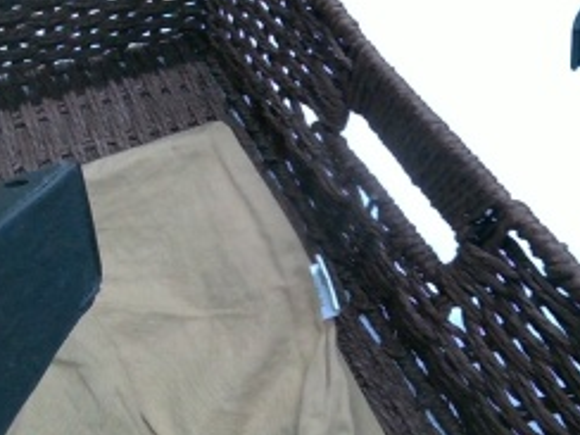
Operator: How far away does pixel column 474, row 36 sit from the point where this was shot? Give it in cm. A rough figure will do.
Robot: approx. 41 cm
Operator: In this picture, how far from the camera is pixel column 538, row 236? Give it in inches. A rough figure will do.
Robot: approx. 6 in
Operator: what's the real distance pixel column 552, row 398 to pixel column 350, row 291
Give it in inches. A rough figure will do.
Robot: approx. 4 in
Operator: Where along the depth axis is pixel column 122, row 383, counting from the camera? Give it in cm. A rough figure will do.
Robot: approx. 19 cm
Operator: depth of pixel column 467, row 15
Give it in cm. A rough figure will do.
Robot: approx. 42 cm
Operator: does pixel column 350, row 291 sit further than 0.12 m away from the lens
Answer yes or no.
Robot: yes
